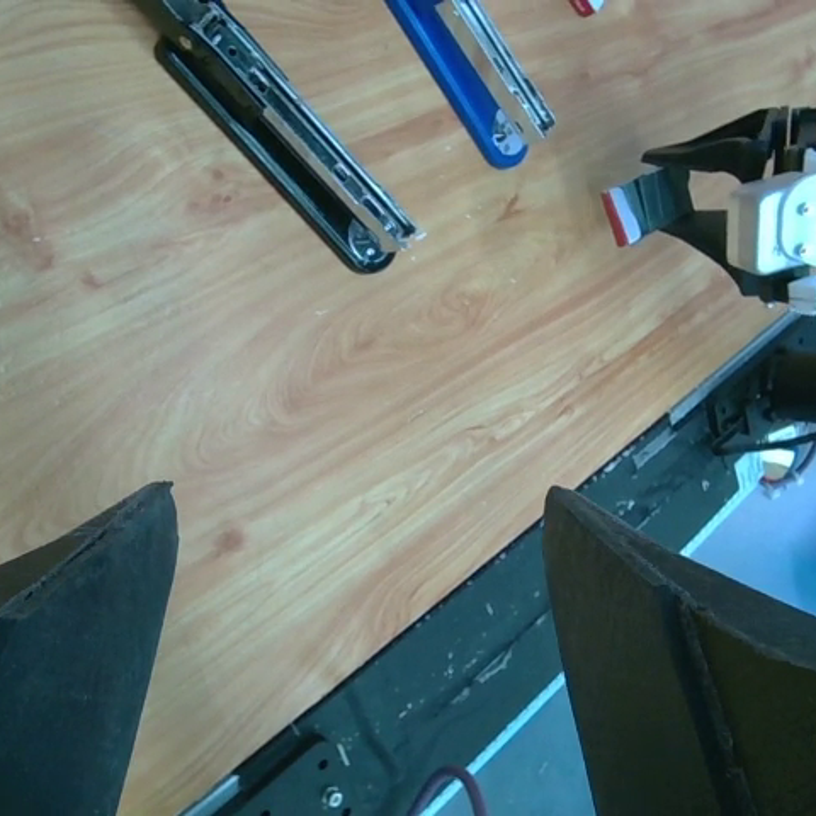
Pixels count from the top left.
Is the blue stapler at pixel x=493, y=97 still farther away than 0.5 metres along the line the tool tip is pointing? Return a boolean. False
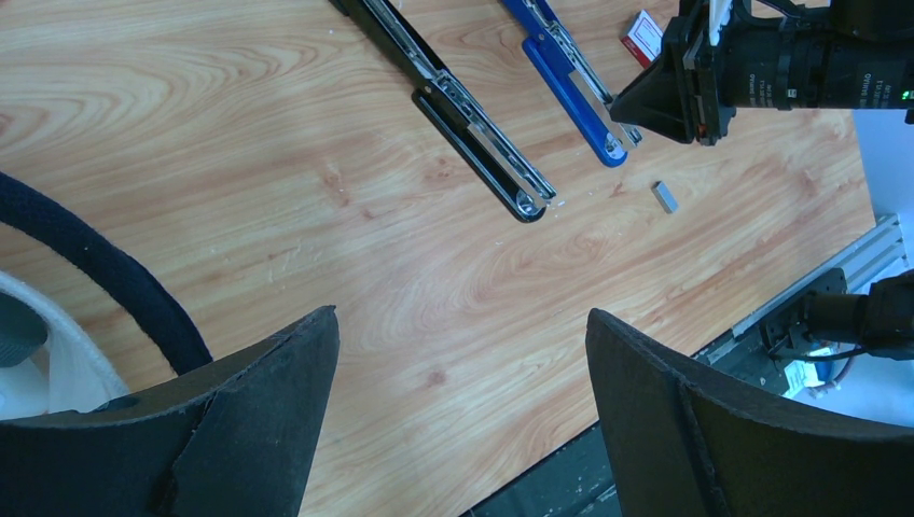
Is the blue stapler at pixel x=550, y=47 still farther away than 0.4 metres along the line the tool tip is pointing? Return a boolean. False
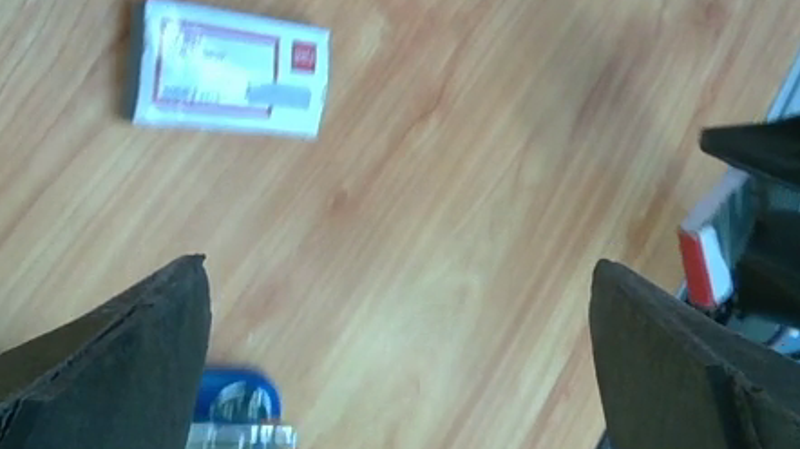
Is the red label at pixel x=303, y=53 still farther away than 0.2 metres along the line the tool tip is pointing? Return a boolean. False
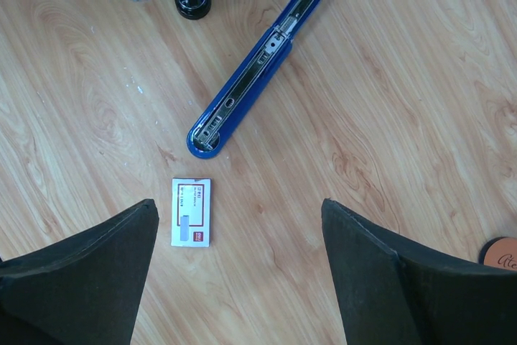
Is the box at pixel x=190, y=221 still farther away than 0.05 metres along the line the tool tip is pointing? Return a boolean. True
